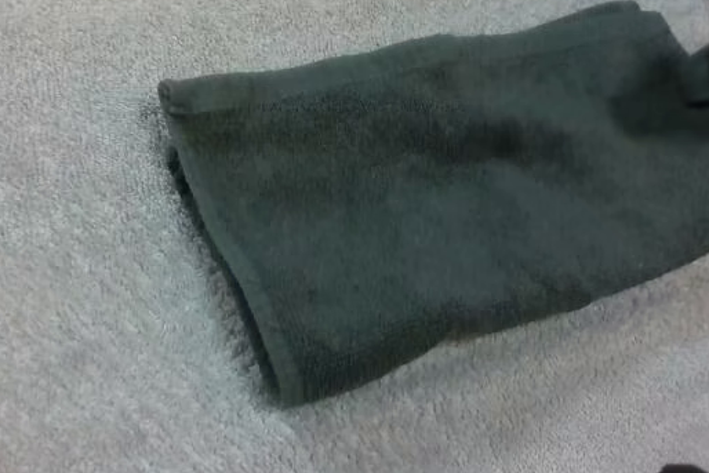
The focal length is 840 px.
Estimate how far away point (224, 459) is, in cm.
31.3
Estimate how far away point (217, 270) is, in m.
0.338
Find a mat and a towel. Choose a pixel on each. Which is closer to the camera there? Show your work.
Mat: at (57, 257), depth ≈ 31.7 cm
Towel: at (469, 213), depth ≈ 37.8 cm
Depths: 31.7 < 37.8
Closer: mat
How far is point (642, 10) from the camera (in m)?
0.476
